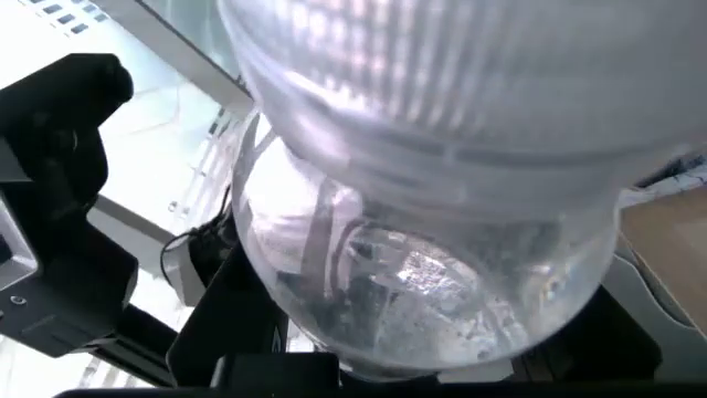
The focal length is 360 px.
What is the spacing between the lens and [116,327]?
217 millimetres

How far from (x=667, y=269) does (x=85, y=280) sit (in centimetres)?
65.4

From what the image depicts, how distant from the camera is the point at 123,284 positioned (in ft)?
0.69

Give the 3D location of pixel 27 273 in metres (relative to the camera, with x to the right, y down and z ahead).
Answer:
(-0.158, 0.037, 0.174)

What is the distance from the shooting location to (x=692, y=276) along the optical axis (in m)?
0.47

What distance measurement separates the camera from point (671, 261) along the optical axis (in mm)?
496

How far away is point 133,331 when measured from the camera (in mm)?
229

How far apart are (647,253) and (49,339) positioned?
68.2cm

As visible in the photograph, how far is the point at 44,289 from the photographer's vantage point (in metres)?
0.18

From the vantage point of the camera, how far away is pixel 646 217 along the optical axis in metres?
0.55

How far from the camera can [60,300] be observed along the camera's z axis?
0.615ft

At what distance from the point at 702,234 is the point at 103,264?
684 millimetres

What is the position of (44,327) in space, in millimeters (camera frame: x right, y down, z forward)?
(-168, 71, 195)

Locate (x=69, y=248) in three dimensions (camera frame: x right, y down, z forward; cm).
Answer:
(-14.9, 2.7, 18.8)

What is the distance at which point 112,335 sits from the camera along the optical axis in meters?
0.22

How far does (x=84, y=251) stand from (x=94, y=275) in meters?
0.01

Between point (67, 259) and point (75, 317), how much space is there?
0.03 m
